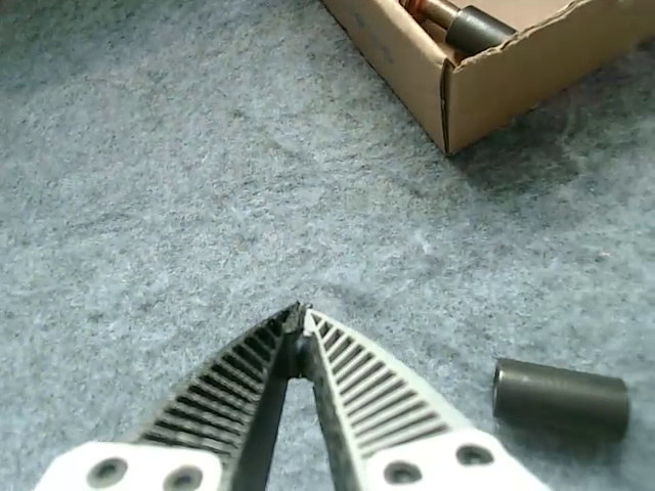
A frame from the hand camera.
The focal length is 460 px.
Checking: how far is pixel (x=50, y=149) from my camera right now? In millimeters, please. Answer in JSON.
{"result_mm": 250}
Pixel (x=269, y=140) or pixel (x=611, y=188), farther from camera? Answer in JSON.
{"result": "pixel (x=269, y=140)"}
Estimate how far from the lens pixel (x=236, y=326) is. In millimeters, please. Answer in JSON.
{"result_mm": 181}
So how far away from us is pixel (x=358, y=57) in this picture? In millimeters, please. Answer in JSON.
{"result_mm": 217}
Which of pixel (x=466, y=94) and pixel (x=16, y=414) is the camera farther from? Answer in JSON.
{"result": "pixel (x=16, y=414)"}
